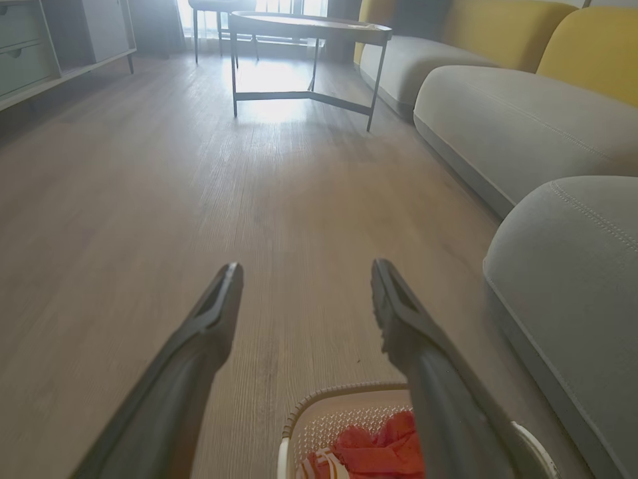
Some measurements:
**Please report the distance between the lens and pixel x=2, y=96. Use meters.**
Approx. 1.130 m.

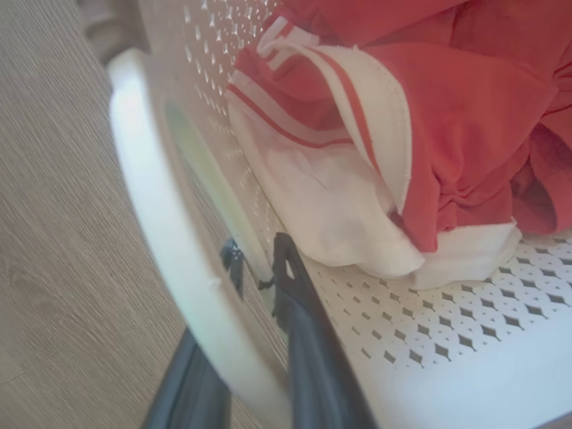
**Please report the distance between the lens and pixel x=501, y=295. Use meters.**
Approx. 0.164 m.

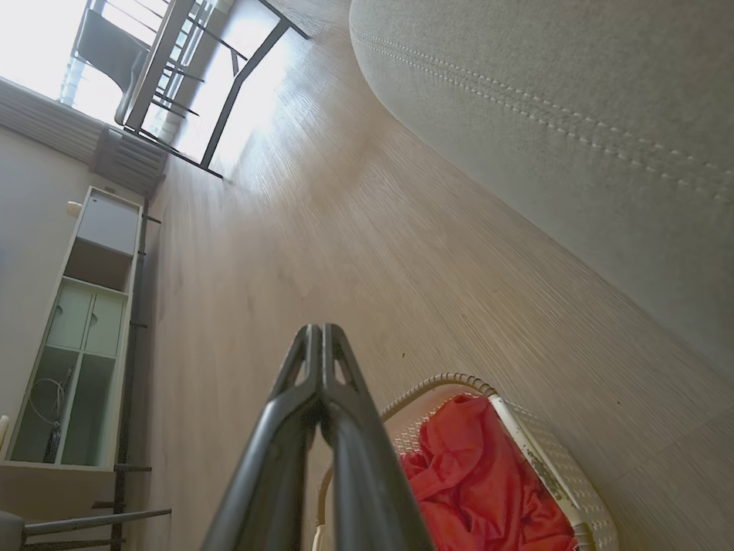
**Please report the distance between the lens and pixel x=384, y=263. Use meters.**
Approx. 0.746 m.

